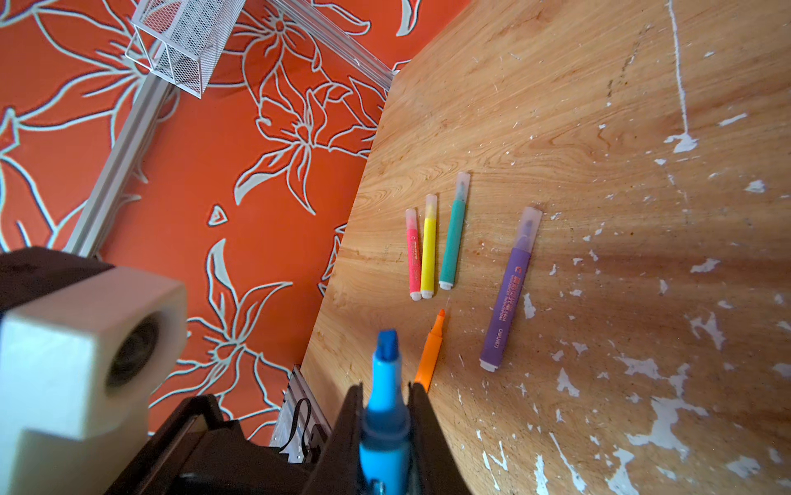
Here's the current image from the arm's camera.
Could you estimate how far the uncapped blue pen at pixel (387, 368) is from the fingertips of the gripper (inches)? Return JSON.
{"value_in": 1.1}
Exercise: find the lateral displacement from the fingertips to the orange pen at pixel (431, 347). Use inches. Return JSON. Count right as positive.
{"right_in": 1.9}
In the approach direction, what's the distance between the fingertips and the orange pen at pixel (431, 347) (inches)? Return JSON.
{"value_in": 5.9}
